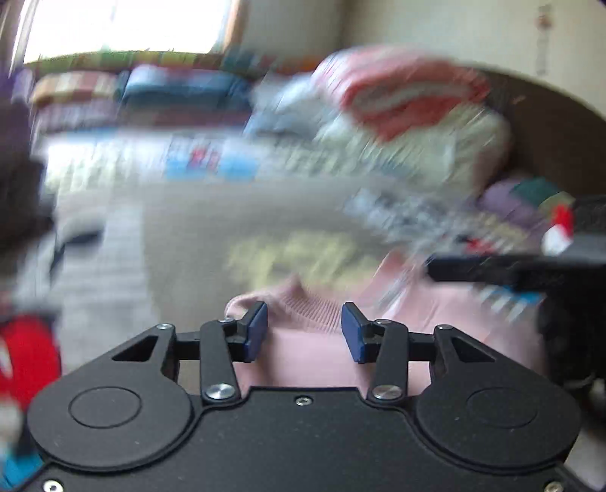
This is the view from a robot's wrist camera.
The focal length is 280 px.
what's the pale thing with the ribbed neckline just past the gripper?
it looks like a piece of clothing, probably a sweater or similar top.
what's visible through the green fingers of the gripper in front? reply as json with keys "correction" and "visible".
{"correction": "the gripper fingers are black and dark blue, not green", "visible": "a pink garment"}
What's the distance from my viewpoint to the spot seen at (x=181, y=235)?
approximately 11.4 inches
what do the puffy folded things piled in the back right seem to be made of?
soft padded fabric
